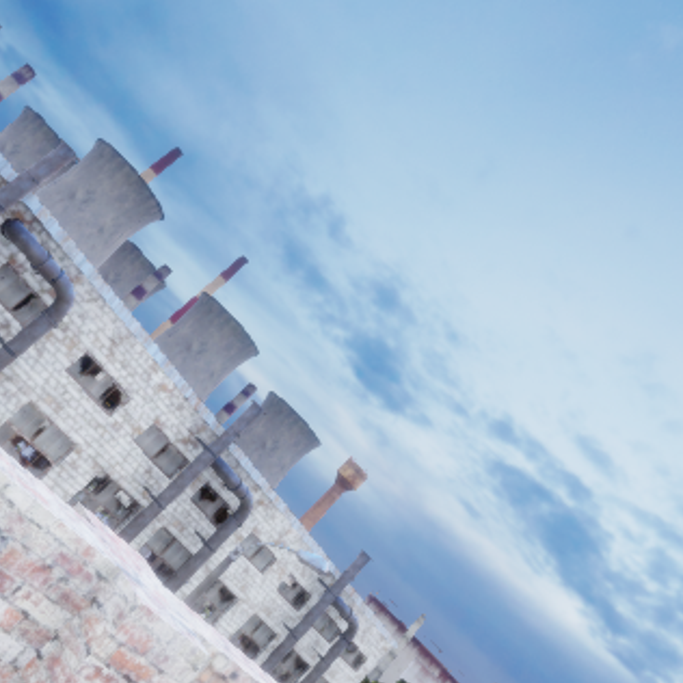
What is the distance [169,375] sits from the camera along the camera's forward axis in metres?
26.4

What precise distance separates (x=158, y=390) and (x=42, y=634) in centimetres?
2469

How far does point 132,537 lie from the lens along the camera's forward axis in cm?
2717

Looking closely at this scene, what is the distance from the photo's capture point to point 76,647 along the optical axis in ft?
9.11

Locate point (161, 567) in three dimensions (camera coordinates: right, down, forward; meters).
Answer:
(-14.49, 17.22, 55.23)

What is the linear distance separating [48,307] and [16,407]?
160 inches

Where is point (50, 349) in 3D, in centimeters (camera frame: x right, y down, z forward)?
(-1010, 17, 2307)

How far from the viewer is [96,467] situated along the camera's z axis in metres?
26.3

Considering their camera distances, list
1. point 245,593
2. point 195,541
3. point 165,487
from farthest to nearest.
point 245,593
point 195,541
point 165,487

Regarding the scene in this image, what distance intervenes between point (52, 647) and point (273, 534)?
32.8 meters

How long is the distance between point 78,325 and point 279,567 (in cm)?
1807

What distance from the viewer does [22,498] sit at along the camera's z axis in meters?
2.49

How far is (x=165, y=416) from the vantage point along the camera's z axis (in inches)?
1080

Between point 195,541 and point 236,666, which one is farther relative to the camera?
point 195,541

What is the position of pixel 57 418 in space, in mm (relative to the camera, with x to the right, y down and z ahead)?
(-10298, 2628, 24329)

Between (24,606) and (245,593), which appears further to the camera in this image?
(245,593)

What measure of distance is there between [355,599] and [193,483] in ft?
51.0

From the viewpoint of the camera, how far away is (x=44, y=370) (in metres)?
23.2

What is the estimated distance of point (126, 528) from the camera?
89.2ft

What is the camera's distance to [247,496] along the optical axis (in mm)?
30435

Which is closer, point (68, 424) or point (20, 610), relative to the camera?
point (20, 610)

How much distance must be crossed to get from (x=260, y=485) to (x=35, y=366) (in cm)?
1264

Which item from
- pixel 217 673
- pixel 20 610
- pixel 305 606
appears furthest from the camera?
pixel 305 606
